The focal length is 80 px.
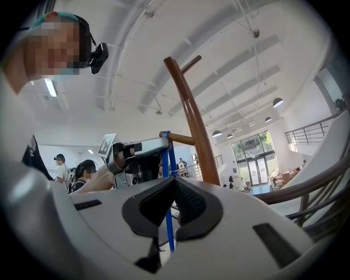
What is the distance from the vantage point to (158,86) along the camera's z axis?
2.375 metres

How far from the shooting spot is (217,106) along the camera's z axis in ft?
12.138

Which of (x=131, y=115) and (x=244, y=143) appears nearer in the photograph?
(x=131, y=115)

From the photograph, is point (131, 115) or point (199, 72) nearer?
point (199, 72)

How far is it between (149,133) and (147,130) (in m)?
0.142

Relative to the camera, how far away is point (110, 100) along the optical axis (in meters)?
2.089

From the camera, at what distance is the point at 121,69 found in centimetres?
148.9

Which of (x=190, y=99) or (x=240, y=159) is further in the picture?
(x=240, y=159)

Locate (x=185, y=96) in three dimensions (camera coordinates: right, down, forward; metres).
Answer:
(0.024, -0.093, 0.172)

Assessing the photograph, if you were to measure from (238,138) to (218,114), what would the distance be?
2603 millimetres

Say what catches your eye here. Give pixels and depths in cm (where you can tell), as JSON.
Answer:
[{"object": "rack", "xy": [194, 126], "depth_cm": 16.2}, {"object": "strap", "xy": [167, 164]}]

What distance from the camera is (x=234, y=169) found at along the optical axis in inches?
205.39

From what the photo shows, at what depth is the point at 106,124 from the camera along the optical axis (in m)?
2.461

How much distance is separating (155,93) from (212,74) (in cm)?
213.5

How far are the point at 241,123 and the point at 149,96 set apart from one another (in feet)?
19.465

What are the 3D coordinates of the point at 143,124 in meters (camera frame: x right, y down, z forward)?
(-1.405, -0.587, 3.456)

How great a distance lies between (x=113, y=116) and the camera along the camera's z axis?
2.657 m

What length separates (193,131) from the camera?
0.164 metres
